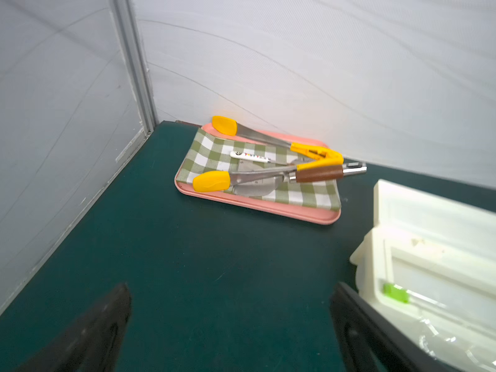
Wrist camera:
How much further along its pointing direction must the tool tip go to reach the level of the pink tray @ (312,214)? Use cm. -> 23.6 cm
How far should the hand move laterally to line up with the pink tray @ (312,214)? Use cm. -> Right by 14.2 cm
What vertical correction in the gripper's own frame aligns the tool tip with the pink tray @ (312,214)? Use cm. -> Down by 12.3 cm
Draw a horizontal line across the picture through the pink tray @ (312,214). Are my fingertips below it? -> Yes
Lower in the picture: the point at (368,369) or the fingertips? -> The point at (368,369)
